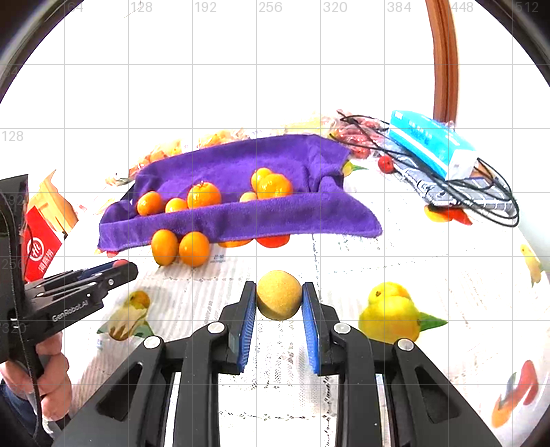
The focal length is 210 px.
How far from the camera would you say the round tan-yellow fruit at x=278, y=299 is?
That's 10.4cm.

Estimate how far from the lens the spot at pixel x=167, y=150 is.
Looks like 42.8cm.

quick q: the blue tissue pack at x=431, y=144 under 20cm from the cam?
No

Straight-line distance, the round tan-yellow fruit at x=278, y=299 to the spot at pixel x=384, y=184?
I get 23.2cm.

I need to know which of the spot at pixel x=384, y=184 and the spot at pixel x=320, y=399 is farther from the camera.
the spot at pixel x=384, y=184

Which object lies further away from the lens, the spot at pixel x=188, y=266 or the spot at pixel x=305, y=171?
The spot at pixel x=305, y=171, I'd say.

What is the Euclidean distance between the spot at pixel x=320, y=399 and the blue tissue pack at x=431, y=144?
Close to 34.2cm.

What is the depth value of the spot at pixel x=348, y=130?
It's roughly 33.9cm from the lens.

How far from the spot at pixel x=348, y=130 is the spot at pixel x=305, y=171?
It's about 14.4cm.

